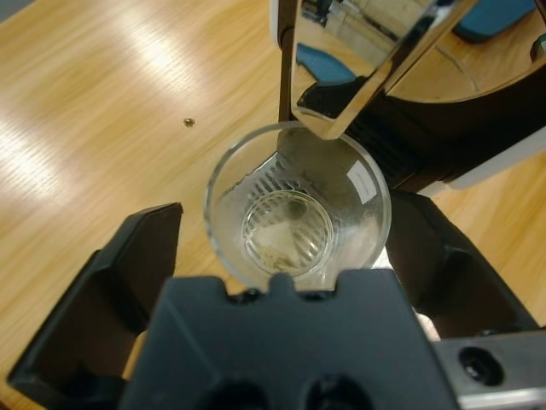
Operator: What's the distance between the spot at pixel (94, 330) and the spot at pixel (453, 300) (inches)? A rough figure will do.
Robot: The spot at pixel (453, 300) lies at a distance from the spot at pixel (94, 330) of about 4 inches.
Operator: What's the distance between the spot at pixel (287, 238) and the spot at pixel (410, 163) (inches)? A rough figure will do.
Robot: The spot at pixel (410, 163) lies at a distance from the spot at pixel (287, 238) of about 3 inches.
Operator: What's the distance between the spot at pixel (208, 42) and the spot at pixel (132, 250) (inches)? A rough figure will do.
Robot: The spot at pixel (132, 250) lies at a distance from the spot at pixel (208, 42) of about 10 inches.
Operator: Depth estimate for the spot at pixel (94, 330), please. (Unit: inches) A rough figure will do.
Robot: From where the picture was taken, the spot at pixel (94, 330) is about 3 inches away.
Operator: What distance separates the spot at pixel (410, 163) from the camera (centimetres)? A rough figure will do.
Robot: The spot at pixel (410, 163) lies at roughly 10 centimetres from the camera.
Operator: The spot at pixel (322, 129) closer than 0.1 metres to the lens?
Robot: Yes.
